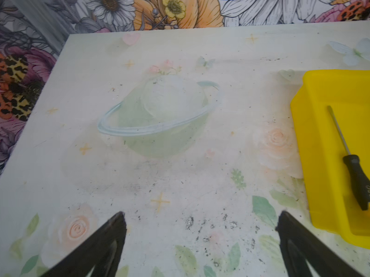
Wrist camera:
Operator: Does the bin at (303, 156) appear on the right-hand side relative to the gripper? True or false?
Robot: true
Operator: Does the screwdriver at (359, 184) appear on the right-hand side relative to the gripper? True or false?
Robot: true
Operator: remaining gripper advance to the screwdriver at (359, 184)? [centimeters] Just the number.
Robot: 12.7
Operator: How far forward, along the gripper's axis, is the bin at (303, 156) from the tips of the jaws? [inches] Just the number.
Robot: 6.6
